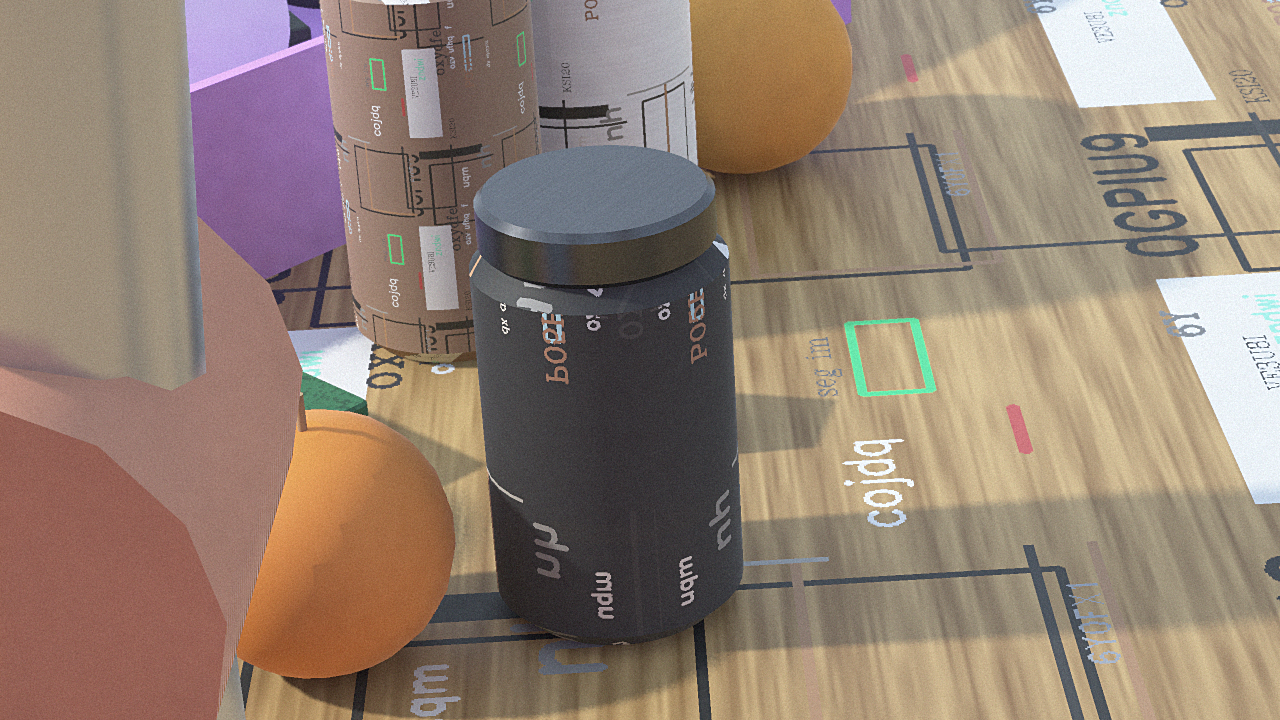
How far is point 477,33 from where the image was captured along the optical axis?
0.855 metres

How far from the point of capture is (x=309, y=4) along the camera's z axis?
121.8cm

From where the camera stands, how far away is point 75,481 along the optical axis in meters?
0.511

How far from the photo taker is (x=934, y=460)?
828 millimetres

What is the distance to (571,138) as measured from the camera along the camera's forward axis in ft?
3.066

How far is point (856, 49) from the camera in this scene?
3.752 ft

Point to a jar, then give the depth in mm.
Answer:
(607,392), 707 mm

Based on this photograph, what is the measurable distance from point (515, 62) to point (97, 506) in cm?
38.1

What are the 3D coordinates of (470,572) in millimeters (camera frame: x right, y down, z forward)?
(-47, 59, 785)

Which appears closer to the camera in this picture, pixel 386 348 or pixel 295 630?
pixel 295 630

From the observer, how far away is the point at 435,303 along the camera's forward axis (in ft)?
2.919

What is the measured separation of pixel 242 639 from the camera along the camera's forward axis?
0.715 m

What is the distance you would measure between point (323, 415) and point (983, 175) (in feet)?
1.189

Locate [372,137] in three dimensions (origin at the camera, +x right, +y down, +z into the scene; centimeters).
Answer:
(-8.2, -6.9, 87.0)

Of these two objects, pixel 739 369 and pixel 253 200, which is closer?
pixel 739 369

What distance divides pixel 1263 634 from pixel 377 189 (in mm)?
309

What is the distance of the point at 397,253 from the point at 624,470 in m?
0.193

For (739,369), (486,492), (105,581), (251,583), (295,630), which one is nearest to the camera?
(105,581)
